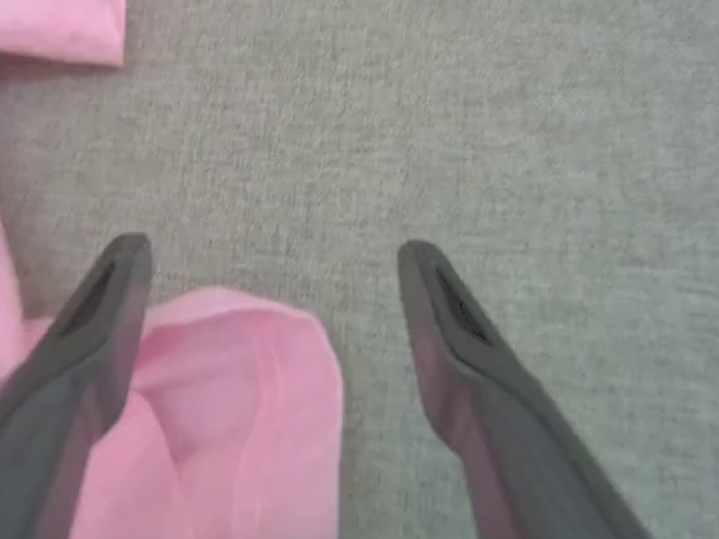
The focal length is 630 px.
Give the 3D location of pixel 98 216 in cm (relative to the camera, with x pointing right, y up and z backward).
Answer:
(-6.4, 1.3, -14.7)

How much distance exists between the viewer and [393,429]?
5.16 inches

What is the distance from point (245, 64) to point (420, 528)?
113mm

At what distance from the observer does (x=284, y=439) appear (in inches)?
4.95

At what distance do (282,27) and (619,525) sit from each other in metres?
0.135

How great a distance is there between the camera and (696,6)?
0.155 meters

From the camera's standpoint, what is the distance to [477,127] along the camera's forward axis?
0.486 feet

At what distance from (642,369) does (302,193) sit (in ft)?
0.251

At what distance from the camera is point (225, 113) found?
15.3 centimetres

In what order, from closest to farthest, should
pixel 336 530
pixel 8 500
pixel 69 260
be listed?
pixel 8 500 < pixel 336 530 < pixel 69 260

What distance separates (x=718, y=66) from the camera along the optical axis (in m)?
0.150

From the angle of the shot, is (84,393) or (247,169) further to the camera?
(247,169)

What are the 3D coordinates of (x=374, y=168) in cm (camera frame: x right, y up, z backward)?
(0.4, 2.4, -14.7)

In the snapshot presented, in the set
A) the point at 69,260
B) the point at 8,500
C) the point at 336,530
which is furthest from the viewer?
the point at 69,260

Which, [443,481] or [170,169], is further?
[170,169]

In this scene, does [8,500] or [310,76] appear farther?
[310,76]

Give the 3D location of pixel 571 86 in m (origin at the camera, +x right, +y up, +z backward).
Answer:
(0.048, 0.042, -0.150)

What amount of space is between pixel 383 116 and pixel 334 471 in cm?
8.0

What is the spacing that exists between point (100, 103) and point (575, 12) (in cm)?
12.2

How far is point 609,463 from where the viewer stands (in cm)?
12.9

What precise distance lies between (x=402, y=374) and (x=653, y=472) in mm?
47

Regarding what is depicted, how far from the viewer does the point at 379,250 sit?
0.141 m

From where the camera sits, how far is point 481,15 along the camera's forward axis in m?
0.158
